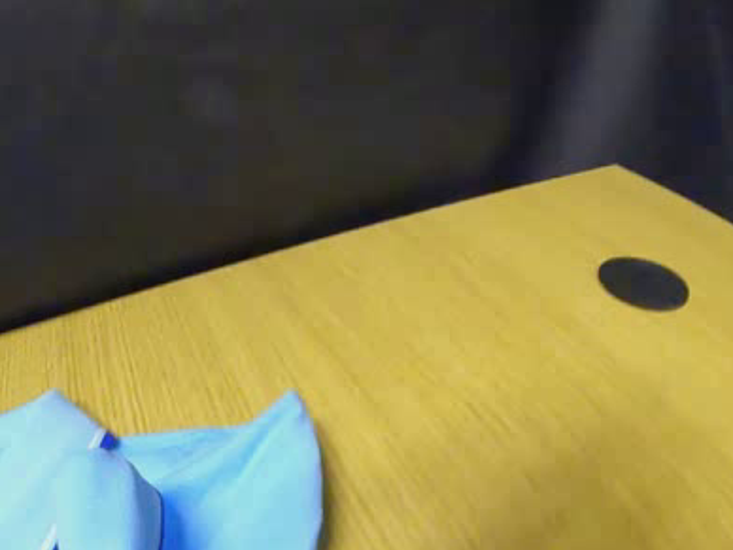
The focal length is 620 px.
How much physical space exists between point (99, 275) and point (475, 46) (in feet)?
1.00

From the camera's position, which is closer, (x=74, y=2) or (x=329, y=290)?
(x=74, y=2)

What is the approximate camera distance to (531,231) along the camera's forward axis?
0.39m

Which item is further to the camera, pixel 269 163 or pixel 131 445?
pixel 269 163

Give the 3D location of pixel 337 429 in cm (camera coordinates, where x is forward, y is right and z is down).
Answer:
(23.9, -1.0, 7.0)

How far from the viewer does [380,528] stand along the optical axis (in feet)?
0.65

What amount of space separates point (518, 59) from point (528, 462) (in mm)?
331

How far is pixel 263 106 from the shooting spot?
1.067 feet

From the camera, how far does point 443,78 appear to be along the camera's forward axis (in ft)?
1.27

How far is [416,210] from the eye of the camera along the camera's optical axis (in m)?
0.43

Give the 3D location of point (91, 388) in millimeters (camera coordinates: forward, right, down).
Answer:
(259, -129, 61)

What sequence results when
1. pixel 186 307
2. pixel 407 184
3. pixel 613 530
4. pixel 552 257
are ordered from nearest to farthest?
pixel 613 530, pixel 186 307, pixel 552 257, pixel 407 184

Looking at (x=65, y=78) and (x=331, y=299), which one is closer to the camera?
(x=65, y=78)

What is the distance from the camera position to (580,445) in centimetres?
23.2

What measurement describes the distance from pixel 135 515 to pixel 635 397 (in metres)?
0.22

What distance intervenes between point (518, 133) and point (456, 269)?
0.18 meters

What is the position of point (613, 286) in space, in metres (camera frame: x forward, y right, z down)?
(0.333, 0.147, 0.002)

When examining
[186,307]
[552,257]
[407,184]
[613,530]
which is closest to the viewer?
[613,530]

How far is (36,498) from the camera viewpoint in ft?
0.60

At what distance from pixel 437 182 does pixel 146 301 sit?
0.22m

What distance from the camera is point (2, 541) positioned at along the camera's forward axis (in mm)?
165

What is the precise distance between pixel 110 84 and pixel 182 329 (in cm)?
15.0

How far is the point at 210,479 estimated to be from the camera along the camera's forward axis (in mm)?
195
